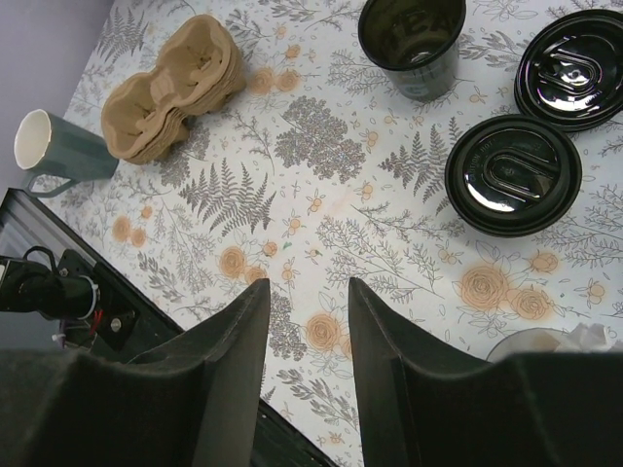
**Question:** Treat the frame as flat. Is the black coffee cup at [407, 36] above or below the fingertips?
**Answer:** Above

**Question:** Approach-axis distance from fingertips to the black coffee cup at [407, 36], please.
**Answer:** Around 32.8 cm

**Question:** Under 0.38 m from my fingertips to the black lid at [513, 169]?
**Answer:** Yes

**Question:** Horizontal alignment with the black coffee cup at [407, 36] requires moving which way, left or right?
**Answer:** Right

